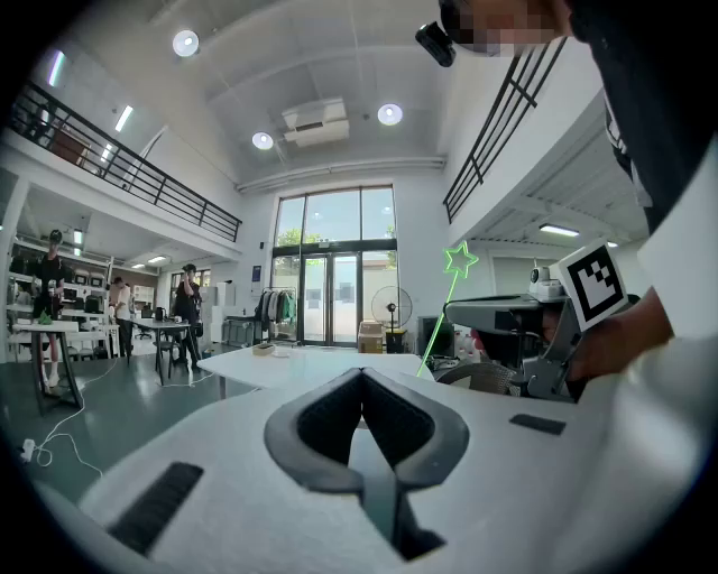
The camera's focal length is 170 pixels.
From this vantage point, how far off is pixel (405, 229)? No need to be exact.
About 14 feet
From the camera, how far is pixel (377, 214)? No need to be exact.
About 15 feet
what depth is pixel (288, 312) at
No need to be exact.
About 14 feet
Next, the distance between pixel (377, 214) and pixel (430, 258). No need to be exact.
About 6 feet
Tell me the distance between pixel (298, 138) and pixel (443, 175). No need to be exact.
About 14 feet
Checking: how far is pixel (395, 287) from pixel (288, 312)? No need to be exact.
About 9 feet
Range to pixel (395, 287)? No need to be exact.
About 14 feet
